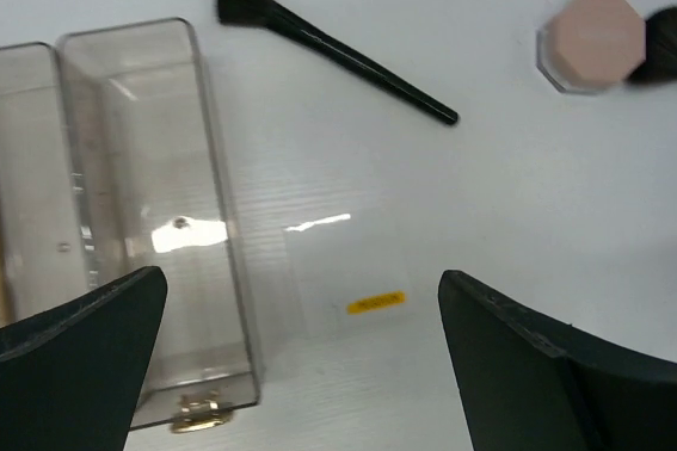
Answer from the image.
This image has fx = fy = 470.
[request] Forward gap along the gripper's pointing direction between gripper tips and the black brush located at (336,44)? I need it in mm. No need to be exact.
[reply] 217 mm
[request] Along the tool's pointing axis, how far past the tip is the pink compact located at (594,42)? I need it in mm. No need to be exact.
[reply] 214 mm
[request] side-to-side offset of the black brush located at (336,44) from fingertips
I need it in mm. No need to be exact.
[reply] Right: 16 mm
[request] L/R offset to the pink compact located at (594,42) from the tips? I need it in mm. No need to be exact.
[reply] Right: 191 mm
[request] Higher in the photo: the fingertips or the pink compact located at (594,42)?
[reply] The pink compact located at (594,42)
